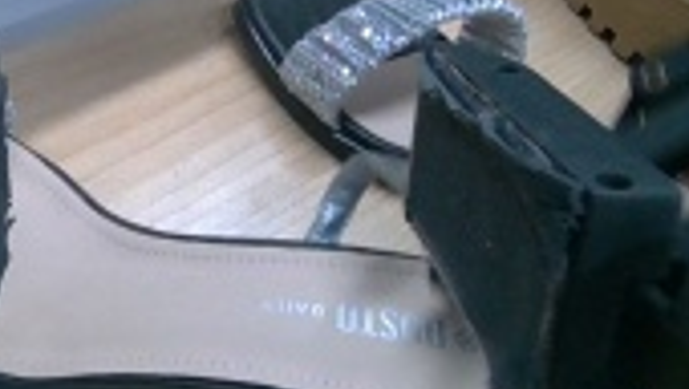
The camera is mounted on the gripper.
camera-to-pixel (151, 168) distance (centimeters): 29.8
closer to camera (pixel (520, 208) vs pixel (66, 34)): pixel (520, 208)
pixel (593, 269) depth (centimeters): 8.6
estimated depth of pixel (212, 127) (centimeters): 32.3
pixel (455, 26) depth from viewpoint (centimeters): 41.3
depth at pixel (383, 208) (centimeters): 32.7
